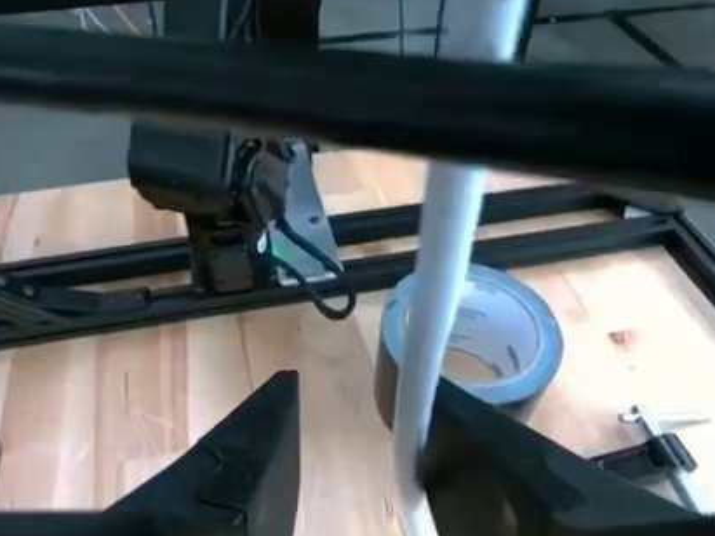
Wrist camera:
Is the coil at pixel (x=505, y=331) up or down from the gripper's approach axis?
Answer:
down
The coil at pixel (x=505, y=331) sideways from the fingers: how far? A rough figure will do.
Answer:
5 in to the right
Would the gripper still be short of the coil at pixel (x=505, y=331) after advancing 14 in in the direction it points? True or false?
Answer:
false
